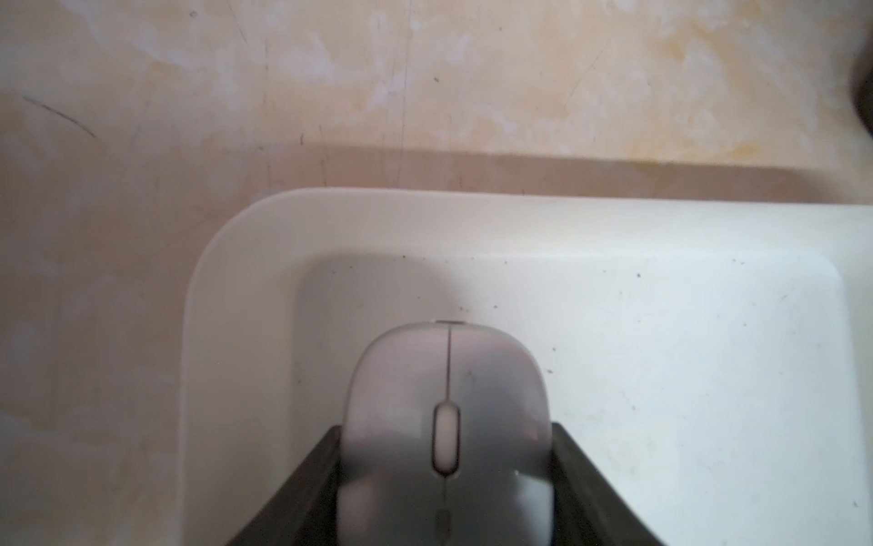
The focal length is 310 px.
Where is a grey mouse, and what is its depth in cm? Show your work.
Pixel: (447, 427)
Opposite edges: (341, 434), (550, 434)
Size in the image = 550 - 341 = 209 px
Physical size ~ 5.7 cm
Distance = focal length * physical size / size in the image = 310 * 5.7 / 209 = 8.5 cm
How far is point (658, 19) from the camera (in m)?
0.146
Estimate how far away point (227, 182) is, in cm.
10.9
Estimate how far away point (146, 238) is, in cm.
10.3
